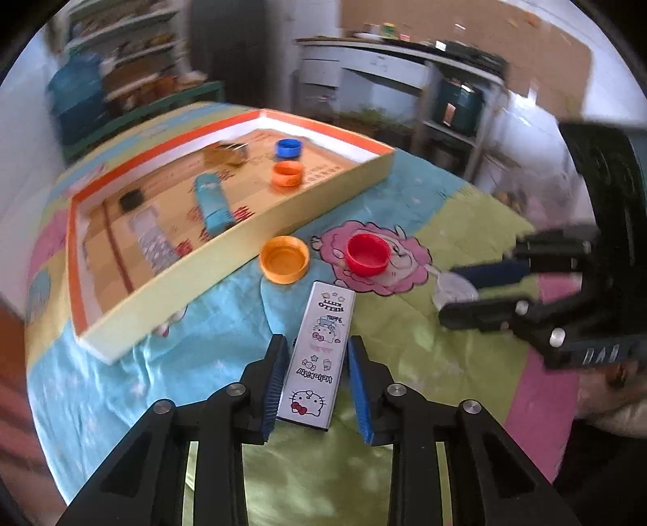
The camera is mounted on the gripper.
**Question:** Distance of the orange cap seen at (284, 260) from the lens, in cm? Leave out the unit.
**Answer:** 15.8

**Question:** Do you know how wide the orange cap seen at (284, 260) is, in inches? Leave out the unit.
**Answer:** 1.2

